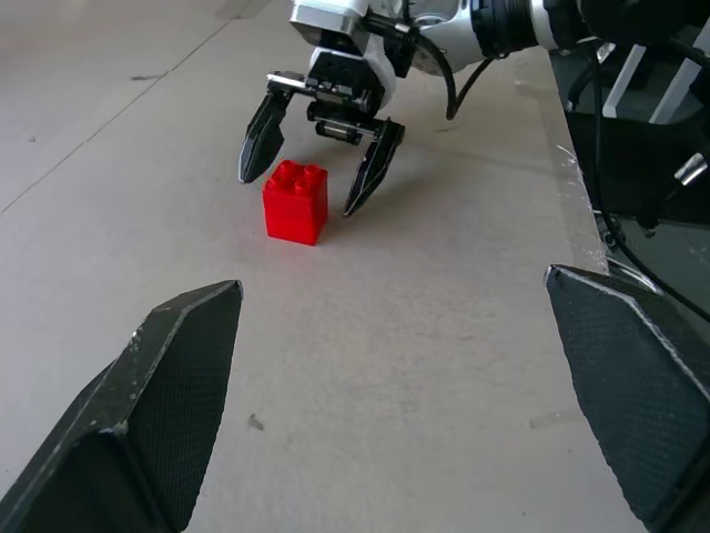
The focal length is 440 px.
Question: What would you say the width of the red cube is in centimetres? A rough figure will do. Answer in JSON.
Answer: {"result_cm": 4}

